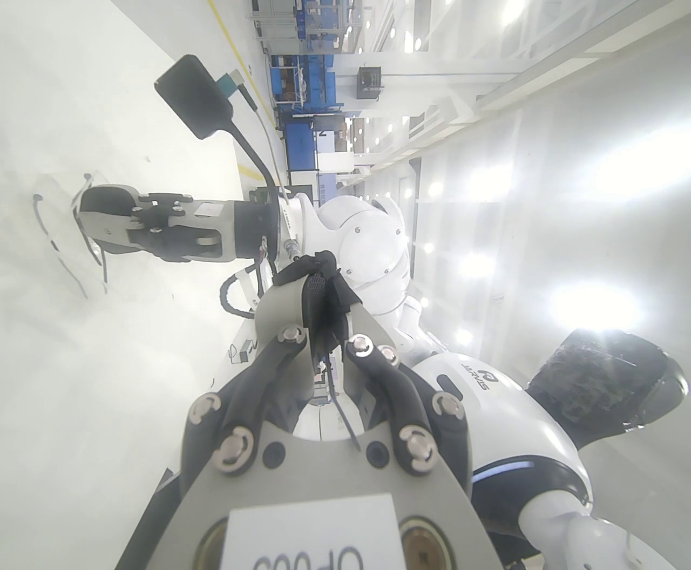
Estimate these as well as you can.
### For the holder @ (58, 185) and the spot at (568, 21), which is farther from the camera?
the spot at (568, 21)

### Would you say the spot at (544, 161) or the spot at (599, 371) is farther from the camera?
the spot at (544, 161)

### I need the depth offset of the spot at (452, 371) relative to the spot at (206, 556), please. Give it in feet.
1.5 ft

### Find the distance between the holder @ (58, 185) and the spot at (599, 371). Give it in feet.
2.8 ft

